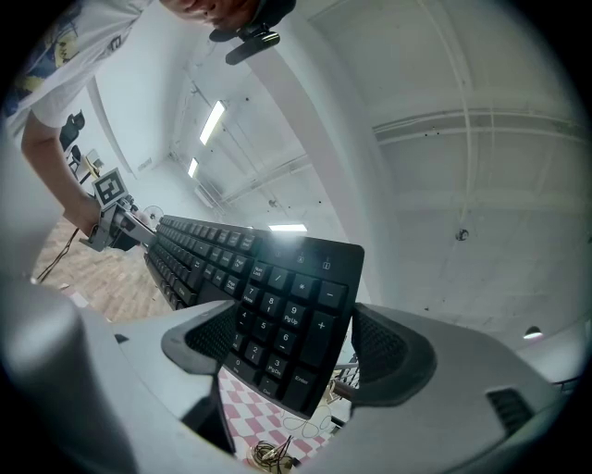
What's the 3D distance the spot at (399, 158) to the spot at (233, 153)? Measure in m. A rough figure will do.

3.53 meters

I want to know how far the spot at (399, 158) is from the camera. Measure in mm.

1596 millimeters

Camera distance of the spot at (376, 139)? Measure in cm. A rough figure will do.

147 centimeters

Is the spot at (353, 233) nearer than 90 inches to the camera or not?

Yes

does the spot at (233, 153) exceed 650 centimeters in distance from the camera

No

